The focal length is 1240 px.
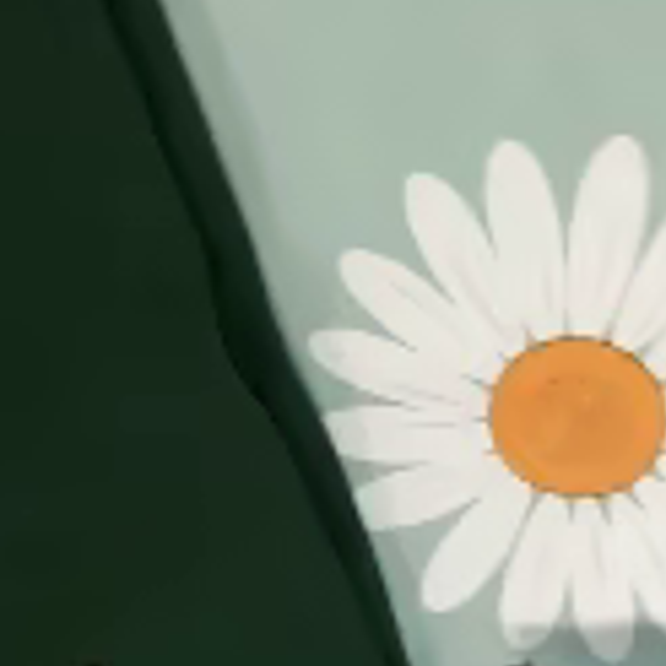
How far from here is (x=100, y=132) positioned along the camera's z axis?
27.7 centimetres

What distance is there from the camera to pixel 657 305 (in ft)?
0.861

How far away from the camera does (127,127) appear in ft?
0.903

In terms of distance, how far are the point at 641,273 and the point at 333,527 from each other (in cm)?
9.6

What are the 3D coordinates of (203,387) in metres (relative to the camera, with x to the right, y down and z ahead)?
(-0.031, 0.013, 0.294)

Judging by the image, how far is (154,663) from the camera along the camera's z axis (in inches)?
12.94

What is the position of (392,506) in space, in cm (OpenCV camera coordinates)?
(1.4, 4.1, 29.5)

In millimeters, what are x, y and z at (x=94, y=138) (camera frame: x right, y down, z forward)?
(-52, -43, 278)

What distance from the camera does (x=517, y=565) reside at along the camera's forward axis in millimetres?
293

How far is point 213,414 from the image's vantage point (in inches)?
11.67

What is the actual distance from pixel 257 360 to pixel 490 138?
0.074 metres

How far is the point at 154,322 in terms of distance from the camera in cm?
29.0

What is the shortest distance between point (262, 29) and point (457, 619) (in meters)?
0.146

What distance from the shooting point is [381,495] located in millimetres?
295

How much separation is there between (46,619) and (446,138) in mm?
172

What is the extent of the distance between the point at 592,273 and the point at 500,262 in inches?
0.76

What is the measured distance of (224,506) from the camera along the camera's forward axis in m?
0.305

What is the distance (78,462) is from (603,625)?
5.34 inches
